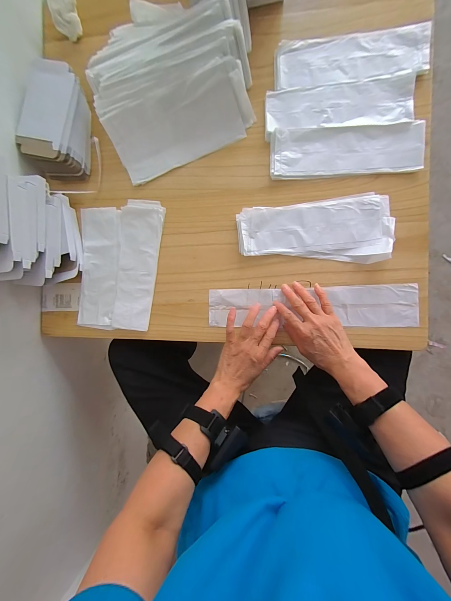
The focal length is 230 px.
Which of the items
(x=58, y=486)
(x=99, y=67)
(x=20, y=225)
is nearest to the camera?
(x=20, y=225)

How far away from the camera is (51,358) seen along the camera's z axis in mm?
530

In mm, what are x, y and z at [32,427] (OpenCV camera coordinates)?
(-386, 254, 469)

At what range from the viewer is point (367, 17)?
411mm

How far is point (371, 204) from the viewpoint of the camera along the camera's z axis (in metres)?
0.412

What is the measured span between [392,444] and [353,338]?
17.7 cm

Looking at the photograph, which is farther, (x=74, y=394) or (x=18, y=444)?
(x=74, y=394)

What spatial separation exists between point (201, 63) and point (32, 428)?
74.7 cm

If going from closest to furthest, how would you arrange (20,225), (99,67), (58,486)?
(20,225) → (99,67) → (58,486)

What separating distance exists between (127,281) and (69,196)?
0.217 metres

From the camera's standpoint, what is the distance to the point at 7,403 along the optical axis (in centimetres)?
41.4

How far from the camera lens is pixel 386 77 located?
1.329 ft

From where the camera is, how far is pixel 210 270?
1.517 ft

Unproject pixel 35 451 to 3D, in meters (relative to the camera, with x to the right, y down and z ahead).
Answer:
(-0.387, 0.308, 0.478)

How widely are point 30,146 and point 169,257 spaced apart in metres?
0.329

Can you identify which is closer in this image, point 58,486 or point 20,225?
point 20,225

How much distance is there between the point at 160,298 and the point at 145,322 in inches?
2.25

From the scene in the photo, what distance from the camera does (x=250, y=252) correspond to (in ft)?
1.453

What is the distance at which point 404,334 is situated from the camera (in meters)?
0.405

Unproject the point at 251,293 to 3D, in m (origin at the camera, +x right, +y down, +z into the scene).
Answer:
(0.051, -0.014, 0.450)

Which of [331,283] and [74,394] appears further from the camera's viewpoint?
[74,394]

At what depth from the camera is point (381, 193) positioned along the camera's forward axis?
41.0 cm

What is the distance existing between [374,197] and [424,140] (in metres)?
0.116
